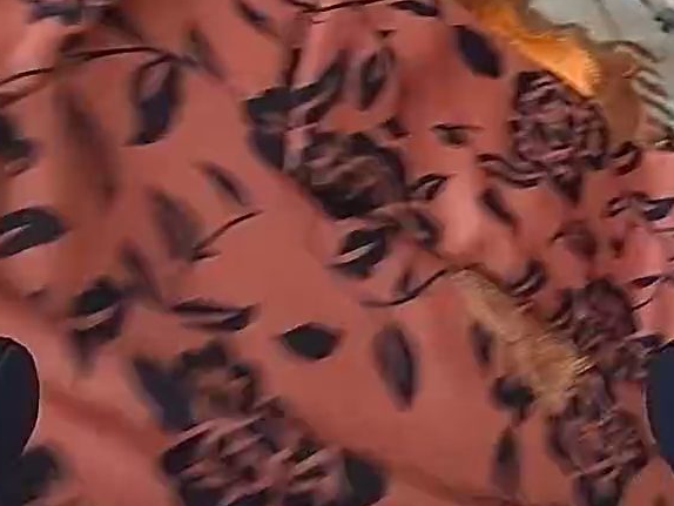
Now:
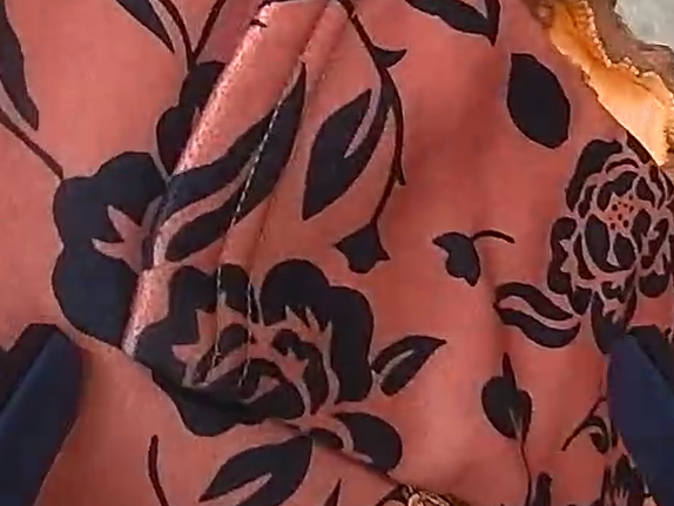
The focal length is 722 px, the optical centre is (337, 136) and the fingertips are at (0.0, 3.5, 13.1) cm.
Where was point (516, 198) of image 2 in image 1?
[477, 106]
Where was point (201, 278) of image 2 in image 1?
[317, 134]
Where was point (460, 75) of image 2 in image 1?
[427, 40]
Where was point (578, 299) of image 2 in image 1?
[536, 165]
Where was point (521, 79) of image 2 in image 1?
[465, 40]
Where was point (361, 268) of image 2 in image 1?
[395, 137]
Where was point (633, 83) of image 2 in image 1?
[551, 46]
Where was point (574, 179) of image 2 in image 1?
[515, 96]
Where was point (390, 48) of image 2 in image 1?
[385, 29]
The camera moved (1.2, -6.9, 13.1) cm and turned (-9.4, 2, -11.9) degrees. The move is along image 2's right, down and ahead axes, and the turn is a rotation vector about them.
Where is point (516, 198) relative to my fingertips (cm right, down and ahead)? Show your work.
Match in image 1: (477, 106)
Lens distortion: small
Without the rotation = (477, 106) rotated by (9.4, -2, 11.9) degrees = (469, 14)
Disparity in y = 14 − 198 = -184 px
Pixels from centre = 14 − 136 = -122 px
Depth = (focal length × move down − pixels from centre × move ahead) / disparity = (722 × (-6.9) − (-122) × 13.1) / (-184) = (-4981.8 − (-1598.2)) / (-184) = -3383.6 / (-184) = 18.4 cm
Right of the camera = (x − centre x) × depth / focal length = (516 − 337) × 18.4 / 722 = 4.6 cm
Down from the camera = (y − centre y) × depth / focal length = (198 − 136) × 18.4 / 722 = 1.6 cm
From the fingertips = (right, down, depth) − fingertips = (4.6, 1.6, 18.4) − (0.0, 3.5, 13.1) = (4.6, -1.9, 5.3) cm
Would the fingertips close on that exact spot? no
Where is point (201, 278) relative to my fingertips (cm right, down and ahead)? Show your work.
Match in image 1: (317, 134)
Lens distortion: small
Without the rotation = (317, 134) rotated by (9.4, -2, 11.9) degrees = (305, 8)
Disparity in y = 8 − 278 = -270 px
Pixels from centre = 8 − 136 = -128 px
Depth = (focal length × move down − pixels from centre × move ahead) / disparity = (722 × (-6.9) − (-128) × 13.1) / (-270) = (-4981.8 − (-1676.8)) / (-270) = -3305 / (-270) = 12.2 cm
Right of the camera = (x − centre x) × depth / focal length = (201 − 337) × 12.2 / 722 = -2.3 cm
Down from the camera = (y − centre y) × depth / focal length = (278 − 136) × 12.2 / 722 = 2.4 cm
From the fingertips = (right, down, depth) − fingertips = (-2.3, 2.4, 12.2) − (0.0, 3.5, 13.1) = (-2.3, -1.1, -0.9) cm
Would the fingertips close on that exact spot? maybe
